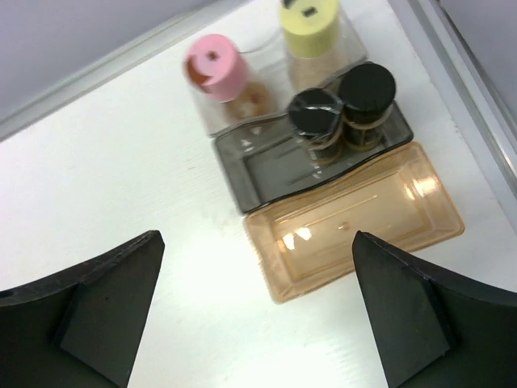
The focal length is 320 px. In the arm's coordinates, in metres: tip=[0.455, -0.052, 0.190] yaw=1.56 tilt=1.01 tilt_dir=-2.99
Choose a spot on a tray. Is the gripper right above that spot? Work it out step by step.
Tray: at (393, 198)
Where the gripper would land: (305, 237)
Error right in the picture ≈ 0.088 m
Error up in the picture ≈ 0.037 m
Picture right, in the arm's axes = (cos(yaw), sin(yaw)) = (cos(1.56), sin(1.56)) = (0.011, 1.000)
Picture up, in the arm's axes = (-sin(yaw), cos(yaw)) = (-1.000, 0.011)
Move = error right · picture right + error up · picture up = 0.088 · (0.011, 1.000) + 0.037 · (-1.000, 0.011) = (-0.036, 0.088) m
Goal = tip + move = (0.455, -0.052) + (-0.036, 0.088) = (0.419, 0.036) m
Distance to move = √((-0.036)² + 0.088²) = 0.095 m
Lined up (within 0.02 m)? 0.095 ≥ 0.02, so no
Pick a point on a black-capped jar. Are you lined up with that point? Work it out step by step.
Black-capped jar: at (368, 86)
Where the gripper would land: (305, 237)
Error right in the picture ≈ 0.061 m
Error up in the picture ≈ 0.106 m
Picture right, in the arm's axes = (cos(yaw), sin(yaw)) = (cos(1.56), sin(1.56)) = (0.011, 1.000)
Picture up, in the arm's axes = (-sin(yaw), cos(yaw)) = (-1.000, 0.011)
Move = error right · picture right + error up · picture up = 0.061 · (0.011, 1.000) + 0.106 · (-1.000, 0.011) = (-0.105, 0.062) m
Goal = tip + move = (0.455, -0.052) + (-0.105, 0.062) = (0.350, 0.010) m
Distance to move = √((-0.105)² + 0.062²) = 0.122 m
Lined up (within 0.02 m)? 0.122 ≥ 0.02, so no
